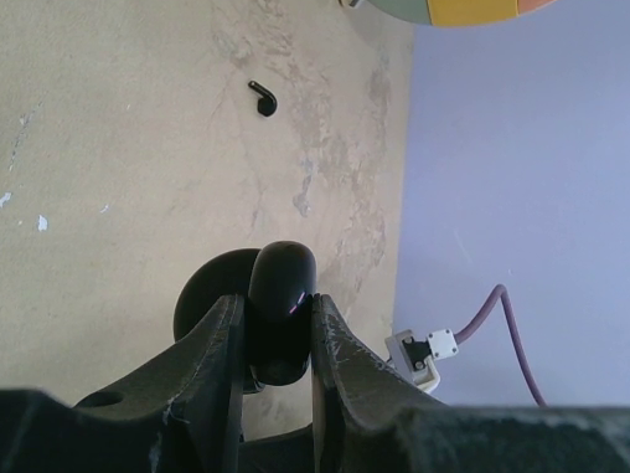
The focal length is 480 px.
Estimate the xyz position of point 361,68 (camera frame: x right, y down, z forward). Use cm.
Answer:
(5.6, -20.1, 57.5)

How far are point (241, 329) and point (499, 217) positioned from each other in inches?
27.13

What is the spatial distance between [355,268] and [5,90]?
46.9 centimetres

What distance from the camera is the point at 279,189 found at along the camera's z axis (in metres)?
0.429

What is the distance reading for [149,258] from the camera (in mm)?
294

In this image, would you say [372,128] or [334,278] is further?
[372,128]

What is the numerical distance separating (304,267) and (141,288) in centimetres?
17.8

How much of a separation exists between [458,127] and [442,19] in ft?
1.039

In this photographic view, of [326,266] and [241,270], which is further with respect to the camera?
[326,266]

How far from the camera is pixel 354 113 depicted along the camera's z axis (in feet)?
1.865

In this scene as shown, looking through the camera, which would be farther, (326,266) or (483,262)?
(483,262)

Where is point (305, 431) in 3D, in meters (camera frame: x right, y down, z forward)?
(-0.006, 0.131, 0.326)

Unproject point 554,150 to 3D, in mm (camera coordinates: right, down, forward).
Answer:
(352, -126, 708)

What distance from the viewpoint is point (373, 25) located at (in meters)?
0.600

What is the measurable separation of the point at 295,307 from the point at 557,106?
70.5 cm

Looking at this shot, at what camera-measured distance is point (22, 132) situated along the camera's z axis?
0.214 m

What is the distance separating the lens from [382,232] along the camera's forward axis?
27.80 inches

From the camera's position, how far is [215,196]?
347 millimetres

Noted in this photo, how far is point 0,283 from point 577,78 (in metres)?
0.749

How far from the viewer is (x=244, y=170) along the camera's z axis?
377mm

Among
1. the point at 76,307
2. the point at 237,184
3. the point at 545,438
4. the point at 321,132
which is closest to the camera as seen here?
the point at 545,438

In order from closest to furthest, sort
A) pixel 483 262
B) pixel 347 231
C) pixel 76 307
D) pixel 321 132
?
pixel 76 307, pixel 321 132, pixel 347 231, pixel 483 262

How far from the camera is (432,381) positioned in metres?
0.356
